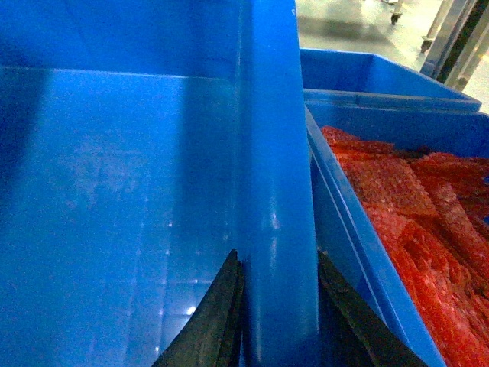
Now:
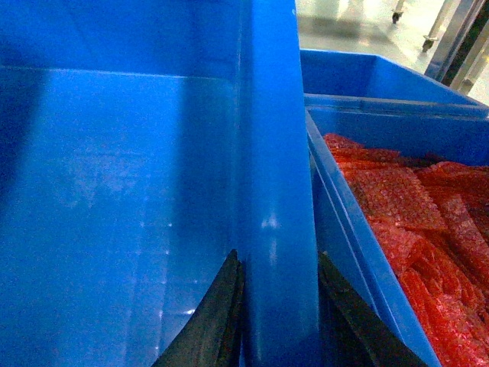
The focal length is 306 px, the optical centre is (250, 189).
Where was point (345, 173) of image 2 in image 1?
[342, 163]
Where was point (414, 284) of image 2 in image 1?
[404, 261]
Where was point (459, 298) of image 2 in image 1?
[447, 276]
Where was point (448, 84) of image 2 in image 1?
[442, 81]
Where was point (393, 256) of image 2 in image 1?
[385, 238]
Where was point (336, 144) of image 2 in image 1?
[333, 137]
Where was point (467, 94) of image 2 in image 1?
[462, 90]
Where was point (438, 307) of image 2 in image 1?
[426, 281]
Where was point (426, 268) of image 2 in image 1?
[416, 249]
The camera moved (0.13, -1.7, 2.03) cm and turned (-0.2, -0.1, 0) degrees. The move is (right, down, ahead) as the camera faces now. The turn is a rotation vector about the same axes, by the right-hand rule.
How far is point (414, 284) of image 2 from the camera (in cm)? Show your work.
Same point in image 1: (404, 261)
Lens distortion: small
Without the rotation = (404, 261) rotated by (0.2, 0.1, 0) degrees = (405, 260)
Shift in y = 260 - 284 = -24 px
Pixels from centre = 260 - 189 = 71 px
Depth = (focal length * move down - pixels from centre * move ahead) / shift = (306 * (-1.7) - 71 * 2.03) / (-24) = (-520.2 - 144.13) / (-24) = -664.33 / (-24) = 27.7 cm
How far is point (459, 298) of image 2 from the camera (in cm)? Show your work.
Same point in image 1: (447, 276)
Lens distortion: small
Without the rotation = (447, 276) rotated by (0.2, 0.1, 0) degrees = (448, 275)
Shift in y = 275 - 298 = -23 px
Pixels from centre = 275 - 189 = 86 px
Depth = (focal length * move down - pixels from centre * move ahead) / shift = (306 * (-1.7) - 86 * 2.03) / (-23) = (-520.2 - 174.58) / (-23) = -694.78 / (-23) = 30.2 cm
